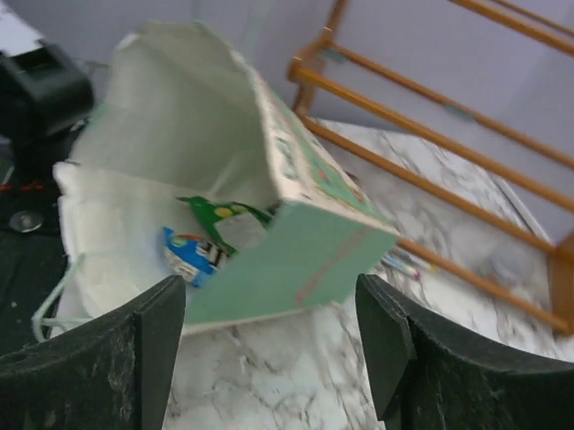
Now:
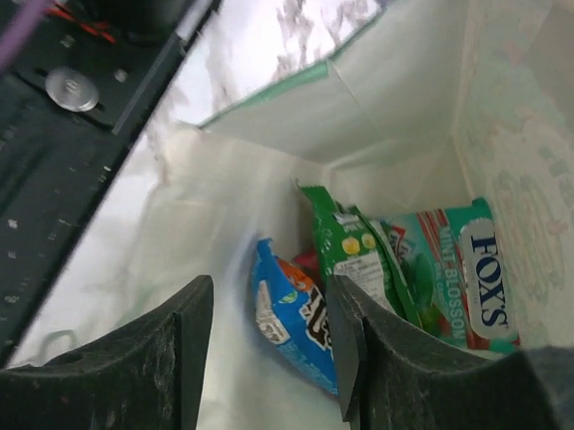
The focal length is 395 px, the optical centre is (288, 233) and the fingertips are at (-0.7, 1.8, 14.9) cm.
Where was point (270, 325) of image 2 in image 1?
[182, 267]
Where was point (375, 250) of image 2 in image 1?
[247, 212]
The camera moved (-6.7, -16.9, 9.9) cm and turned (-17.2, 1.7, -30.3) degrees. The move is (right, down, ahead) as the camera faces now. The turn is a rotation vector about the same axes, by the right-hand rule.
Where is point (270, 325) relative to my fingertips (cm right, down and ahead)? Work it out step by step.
In image 1: (182, 267)
Lens distortion: small
Without the rotation = (182, 267) rotated by (17.2, -1.7, 30.3) degrees = (194, 87)
Parallax in y = 87 - 325 = -238 px
Pixels from centre = 87 - 233 = -146 px
Depth = (focal length * move down - pixels from centre * move ahead) / parallax = (395 * (-16.9) - (-146) * 9.9) / (-238) = (-6675.5 - (-1445.4)) / (-238) = -5230.1 / (-238) = 22.0 cm
Right of the camera = (x - centre x) * depth / focal length = (270 - 288) * 22.0 / 395 = -1.0 cm
Down from the camera = (y - centre y) * depth / focal length = (325 - 233) * 22.0 / 395 = 5.1 cm
From the fingertips = (right, down, depth) - fingertips = (-1.0, 5.1, 22.0) - (-0.7, 1.8, 14.9) = (-0.3, 3.3, 7.1) cm
Between the fingers? no
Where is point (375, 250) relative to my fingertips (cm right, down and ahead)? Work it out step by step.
In image 1: (247, 212)
Lens distortion: small
Without the rotation = (247, 212) rotated by (17.2, -1.7, 30.3) degrees = (282, 70)
Parallax in y = 70 - 250 = -180 px
Pixels from centre = 70 - 233 = -163 px
Depth = (focal length * move down - pixels from centre * move ahead) / parallax = (395 * (-16.9) - (-163) * 9.9) / (-180) = (-6675.5 - (-1613.7)) / (-180) = -5061.8 / (-180) = 28.1 cm
Right of the camera = (x - centre x) * depth / focal length = (375 - 288) * 28.1 / 395 = 6.2 cm
Down from the camera = (y - centre y) * depth / focal length = (250 - 233) * 28.1 / 395 = 1.2 cm
From the fingertips = (right, down, depth) - fingertips = (6.2, 1.2, 28.1) - (-0.7, 1.8, 14.9) = (6.9, -0.6, 13.2) cm
Between the fingers? no
